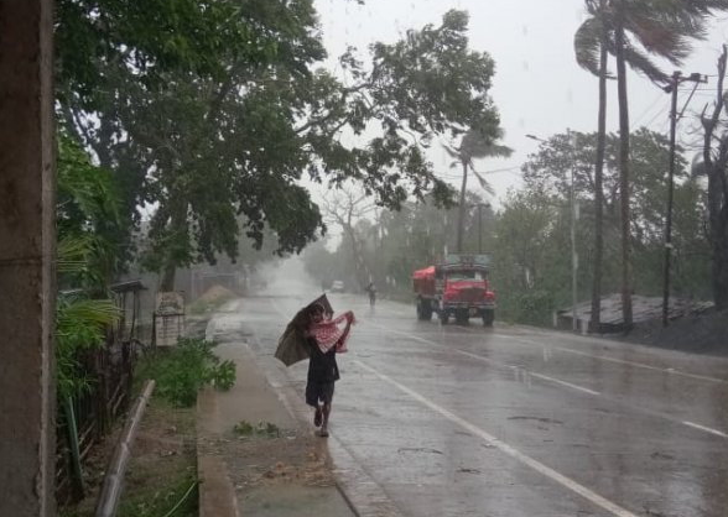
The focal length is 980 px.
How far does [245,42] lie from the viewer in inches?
349

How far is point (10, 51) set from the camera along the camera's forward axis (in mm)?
3654

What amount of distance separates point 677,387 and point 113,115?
1232 centimetres

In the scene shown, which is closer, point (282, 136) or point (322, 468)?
point (322, 468)

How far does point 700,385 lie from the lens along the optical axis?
17648 mm

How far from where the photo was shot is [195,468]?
9210 mm

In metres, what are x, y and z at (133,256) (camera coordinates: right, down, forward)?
(-4.85, -0.04, 20.56)

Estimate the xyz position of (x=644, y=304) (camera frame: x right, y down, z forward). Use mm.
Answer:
(11058, 1829, 38400)

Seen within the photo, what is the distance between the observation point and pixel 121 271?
1930cm

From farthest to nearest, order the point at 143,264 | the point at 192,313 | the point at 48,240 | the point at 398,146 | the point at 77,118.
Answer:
1. the point at 192,313
2. the point at 398,146
3. the point at 143,264
4. the point at 77,118
5. the point at 48,240

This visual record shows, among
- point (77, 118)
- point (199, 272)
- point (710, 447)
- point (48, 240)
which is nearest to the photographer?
point (48, 240)

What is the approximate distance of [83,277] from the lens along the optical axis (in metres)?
7.53

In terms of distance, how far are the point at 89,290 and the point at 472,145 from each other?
164 feet

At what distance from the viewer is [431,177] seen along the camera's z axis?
2600 centimetres

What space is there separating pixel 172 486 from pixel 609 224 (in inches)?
1736

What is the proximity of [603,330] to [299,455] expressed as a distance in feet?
90.8

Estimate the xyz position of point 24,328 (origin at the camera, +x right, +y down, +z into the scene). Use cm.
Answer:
(-126, 26, 365)

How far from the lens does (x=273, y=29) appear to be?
1917cm

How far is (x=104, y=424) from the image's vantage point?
9.83 meters

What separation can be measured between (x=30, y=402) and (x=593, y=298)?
33385mm

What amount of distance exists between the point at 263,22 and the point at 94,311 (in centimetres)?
1399

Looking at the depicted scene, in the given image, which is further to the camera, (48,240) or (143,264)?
(143,264)
